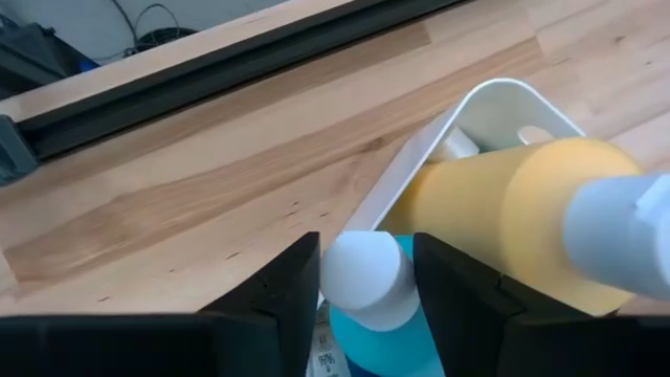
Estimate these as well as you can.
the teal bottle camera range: 102 millimeters
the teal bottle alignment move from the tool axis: right: 1 millimeter, down: 17 millimeters
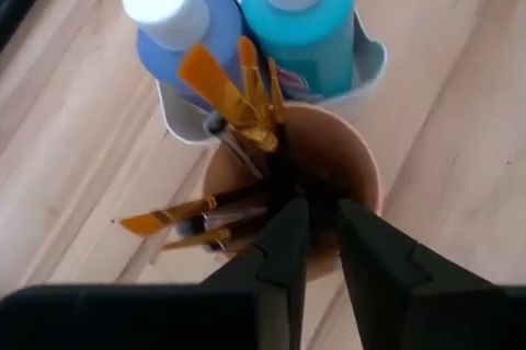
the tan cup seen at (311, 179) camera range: 159 millimeters
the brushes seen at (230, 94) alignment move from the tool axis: left: 31 millimeters, up: 34 millimeters
